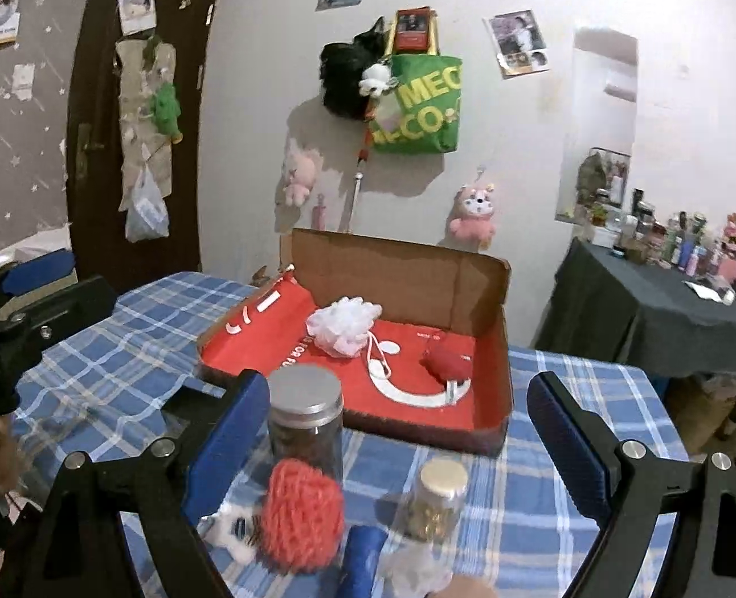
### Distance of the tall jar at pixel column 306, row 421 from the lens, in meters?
Roughly 0.219 m.

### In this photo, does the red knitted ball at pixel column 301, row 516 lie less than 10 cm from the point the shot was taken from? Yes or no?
no

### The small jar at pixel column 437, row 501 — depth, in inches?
Roughly 8.5 in from the viewpoint.

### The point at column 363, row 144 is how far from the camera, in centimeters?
Estimated at 136.6 cm.

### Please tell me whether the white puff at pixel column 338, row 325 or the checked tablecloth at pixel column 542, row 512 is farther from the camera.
It's the white puff.

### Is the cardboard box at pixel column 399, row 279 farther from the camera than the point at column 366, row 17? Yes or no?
no

